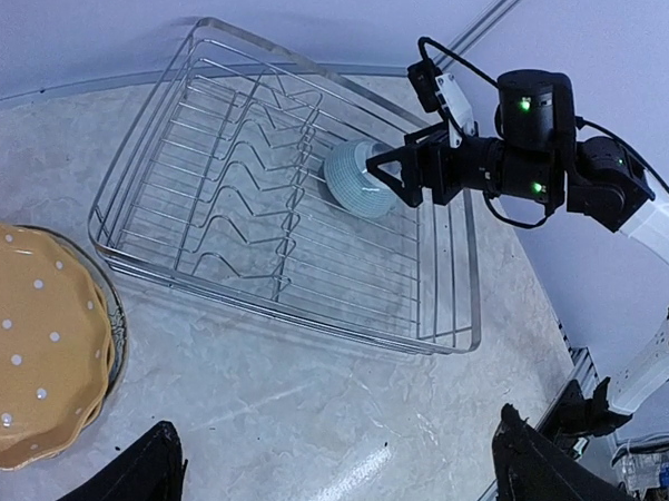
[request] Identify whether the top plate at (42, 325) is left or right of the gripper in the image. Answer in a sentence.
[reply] With respect to the fingers, the top plate at (42, 325) is located on the left.
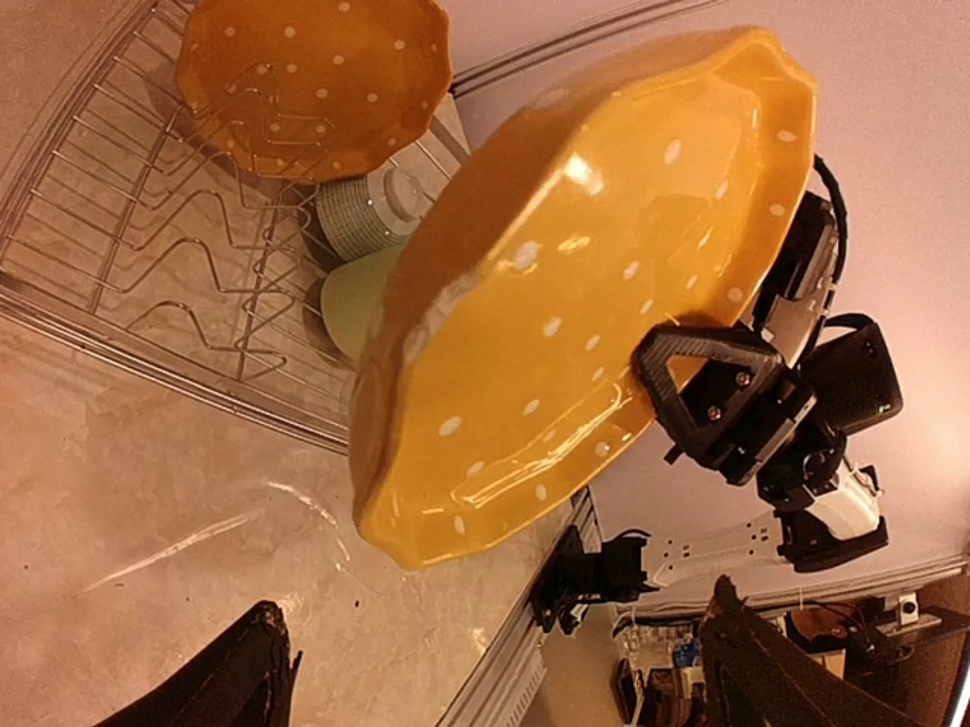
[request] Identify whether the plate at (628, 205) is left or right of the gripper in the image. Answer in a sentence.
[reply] With respect to the fingers, the plate at (628, 205) is located on the right.
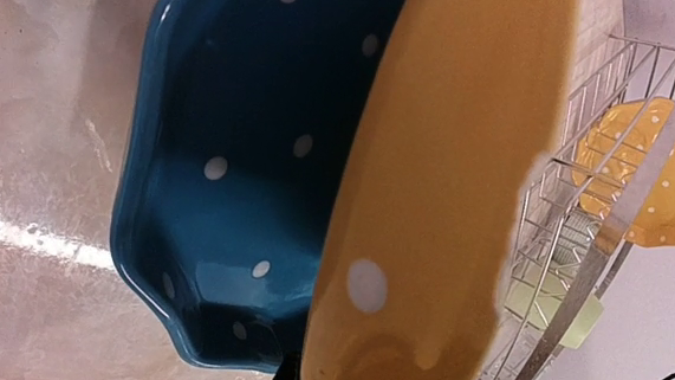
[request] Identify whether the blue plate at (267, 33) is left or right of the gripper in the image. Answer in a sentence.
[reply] With respect to the fingers, the blue plate at (267, 33) is located on the left.
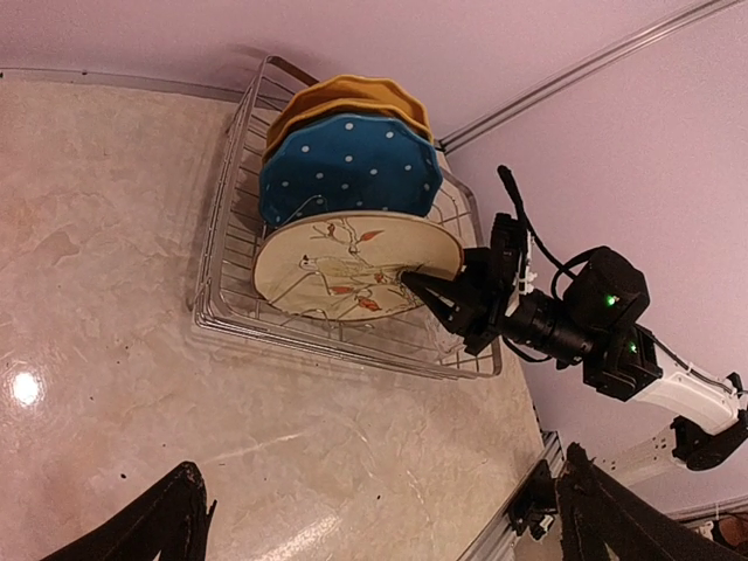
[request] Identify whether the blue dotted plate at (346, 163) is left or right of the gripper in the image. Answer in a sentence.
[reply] With respect to the fingers, the blue dotted plate at (346, 163) is located on the left.
